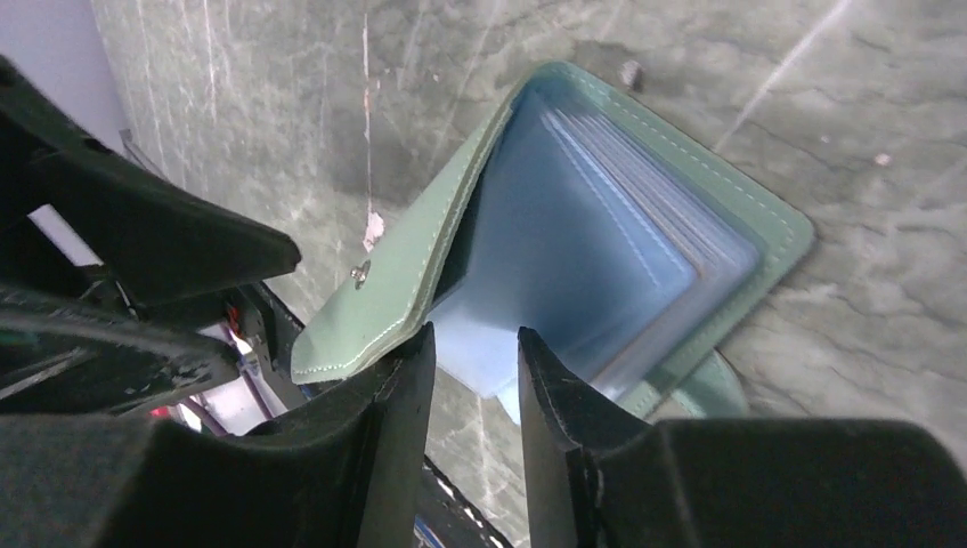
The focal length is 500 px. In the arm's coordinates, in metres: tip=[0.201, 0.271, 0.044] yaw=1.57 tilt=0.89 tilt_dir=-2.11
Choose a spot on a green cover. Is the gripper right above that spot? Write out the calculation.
Green cover: pixel (371, 316)
Going straight down, the gripper lands at: (512, 313)
Error right in the picture ≈ -0.011 m
Error up in the picture ≈ 0.012 m
Picture right, in the arm's axes = (cos(yaw), sin(yaw)) = (cos(1.57), sin(1.57)) = (0.001, 1.000)
Picture up, in the arm's axes = (-sin(yaw), cos(yaw)) = (-1.000, 0.001)
Move = error right × picture right + error up × picture up = -0.011 × (0.001, 1.000) + 0.012 × (-1.000, 0.001) = (-0.012, -0.011) m
New position = tip + move = (0.201, 0.271) + (-0.012, -0.011) = (0.189, 0.260) m
Distance to move = √((-0.012)² + (-0.011)²) = 0.016 m
Lined up (within 0.02 m)? 0.016 < 0.02, so yes
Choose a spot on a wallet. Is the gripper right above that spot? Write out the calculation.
Wallet: pixel (585, 231)
Going straight down, the gripper lands at: (512, 313)
Error right in the picture ≈ 0.019 m
Error up in the picture ≈ 0.031 m
Picture right, in the arm's axes = (cos(yaw), sin(yaw)) = (cos(1.57), sin(1.57)) = (0.001, 1.000)
Picture up, in the arm's axes = (-sin(yaw), cos(yaw)) = (-1.000, 0.001)
Move = error right × picture right + error up × picture up = 0.019 × (0.001, 1.000) + 0.031 × (-1.000, 0.001) = (-0.031, 0.019) m
New position = tip + move = (0.201, 0.271) + (-0.031, 0.019) = (0.170, 0.290) m
Distance to move = √((-0.031)² + 0.019²) = 0.036 m
Lined up (within 0.02 m)? 0.036 ≥ 0.02, so no
